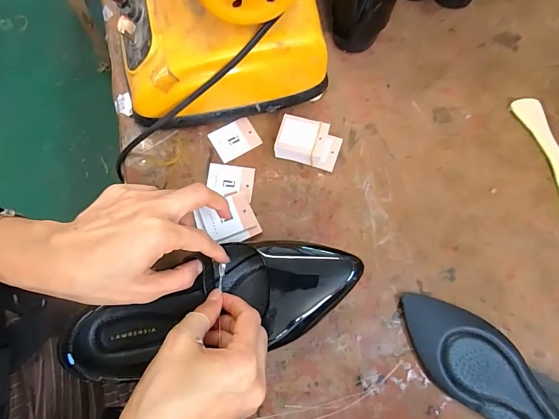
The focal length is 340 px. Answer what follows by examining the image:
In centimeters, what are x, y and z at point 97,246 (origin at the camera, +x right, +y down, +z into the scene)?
(-12.7, 2.6, 22.9)

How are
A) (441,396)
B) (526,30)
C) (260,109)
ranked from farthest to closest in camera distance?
1. (526,30)
2. (260,109)
3. (441,396)

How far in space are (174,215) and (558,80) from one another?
46.3 centimetres

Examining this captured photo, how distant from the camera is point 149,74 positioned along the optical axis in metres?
0.337

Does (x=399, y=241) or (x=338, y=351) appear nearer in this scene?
(x=338, y=351)

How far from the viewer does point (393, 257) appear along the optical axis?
0.356 m

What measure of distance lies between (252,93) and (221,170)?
85 mm

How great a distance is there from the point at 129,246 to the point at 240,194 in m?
0.147

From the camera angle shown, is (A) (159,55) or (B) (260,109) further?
(B) (260,109)

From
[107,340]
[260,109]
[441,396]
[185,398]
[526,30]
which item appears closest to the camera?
[185,398]

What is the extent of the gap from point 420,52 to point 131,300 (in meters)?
0.417

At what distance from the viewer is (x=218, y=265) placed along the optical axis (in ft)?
0.996

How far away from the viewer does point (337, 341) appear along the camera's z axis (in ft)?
1.068

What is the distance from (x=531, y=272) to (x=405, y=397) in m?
0.182

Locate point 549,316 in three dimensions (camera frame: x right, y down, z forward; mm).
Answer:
(266, 106, 345)

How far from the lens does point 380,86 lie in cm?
41.5

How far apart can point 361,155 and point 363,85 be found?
8.9 cm

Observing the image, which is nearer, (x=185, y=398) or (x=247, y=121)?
(x=185, y=398)

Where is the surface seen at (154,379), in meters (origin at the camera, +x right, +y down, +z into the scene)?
(-0.080, 0.108, 0.207)

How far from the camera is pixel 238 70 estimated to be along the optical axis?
1.073ft

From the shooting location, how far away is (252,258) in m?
0.312

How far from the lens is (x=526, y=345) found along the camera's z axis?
0.335 m

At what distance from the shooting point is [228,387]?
0.211m
